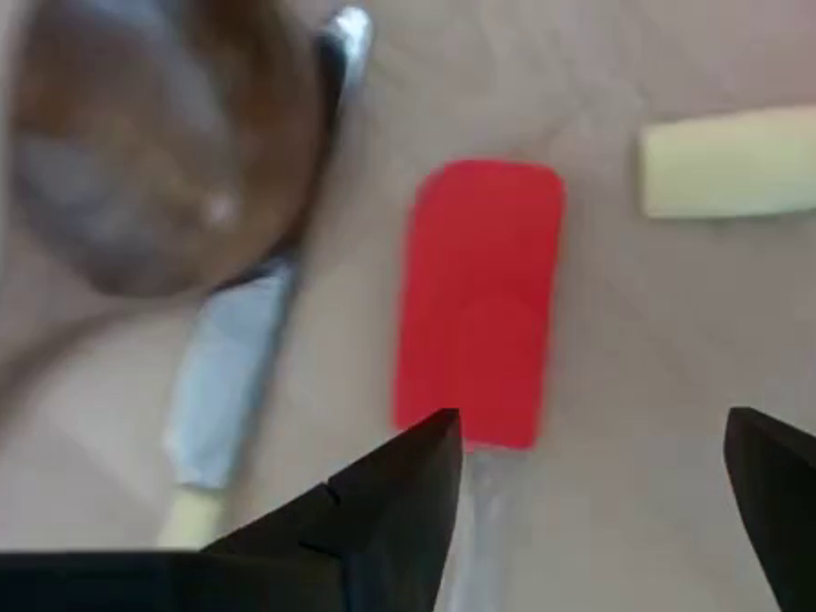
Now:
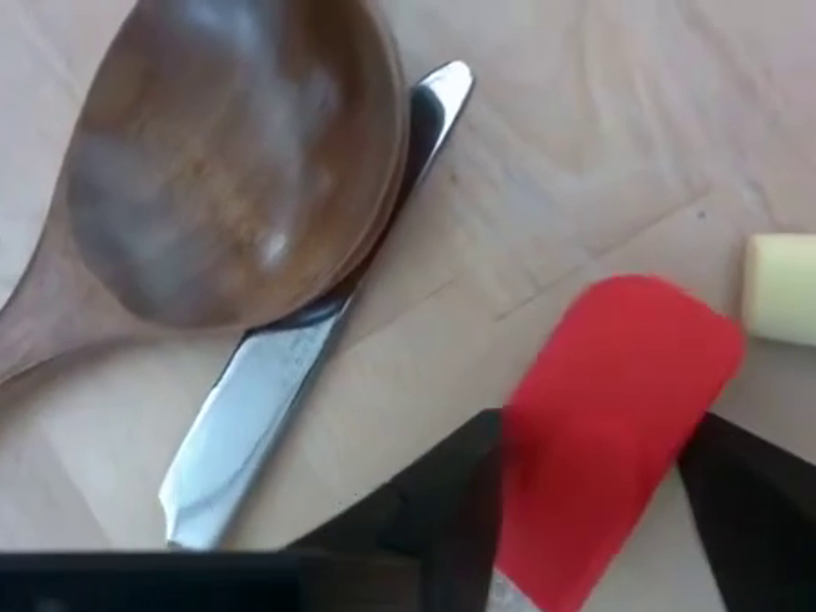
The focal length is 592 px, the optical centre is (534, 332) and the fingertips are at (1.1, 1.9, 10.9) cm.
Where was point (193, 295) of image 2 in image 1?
[155, 266]
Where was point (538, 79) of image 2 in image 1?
[435, 18]
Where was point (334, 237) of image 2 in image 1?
[275, 193]
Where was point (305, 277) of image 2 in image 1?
[255, 233]
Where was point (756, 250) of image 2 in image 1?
[643, 142]
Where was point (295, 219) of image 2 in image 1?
[234, 181]
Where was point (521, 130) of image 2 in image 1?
[426, 66]
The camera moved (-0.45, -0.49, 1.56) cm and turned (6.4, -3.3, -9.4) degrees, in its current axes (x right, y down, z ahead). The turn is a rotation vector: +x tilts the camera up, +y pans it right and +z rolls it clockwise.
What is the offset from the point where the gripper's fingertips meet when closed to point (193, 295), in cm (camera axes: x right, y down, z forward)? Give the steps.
Match in image 1: (155, 266)
Lens distortion: small
With the camera's turn undone = (155, 266) rotated by (-6.4, 3.3, 9.4) degrees = (215, 278)
Disparity in x = 215 - 193 = 22 px
Pixels from centre = 215 - 534 = -319 px
Depth = (focal length × move right - pixels from centre × move ahead) / disparity = (592 × (-0.45) - (-319) × 1.56) / 22 = (-266.4 - (-497.64)) / 22 = 231.24 / 22 = 10.5 cm
Right of the camera = (x - centre x) × depth / focal length = (193 - 534) × 10.5 / 592 = -6.0 cm
Down from the camera = (y - centre y) × depth / focal length = (295 - 332) × 10.5 / 592 = -0.7 cm
Offset = (right, down, depth) - fingertips = (-6.0, -0.7, 10.5) - (1.1, 1.9, 10.9) = (-7.1, -2.6, -0.4) cm
Between the fingers? no
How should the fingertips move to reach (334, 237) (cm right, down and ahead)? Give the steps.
Match in image 1: (275, 193)
Lens distortion: small, but the shift is too small to rely on once the turn is undone
Depth by eye ≈ 9.5 cm
Right of the camera = (x - centre x) × depth / focal length = (334 - 534) × 9.5 / 592 = -3.2 cm
Down from the camera = (y - centre y) × depth / focal length = (237 - 332) × 9.5 / 592 = -1.5 cm
Offset = (right, down, depth) - fingertips = (-3.2, -1.5, 9.5) - (1.1, 1.9, 10.9) = (-4.3, -3.4, -1.4) cm
Between the fingers? no
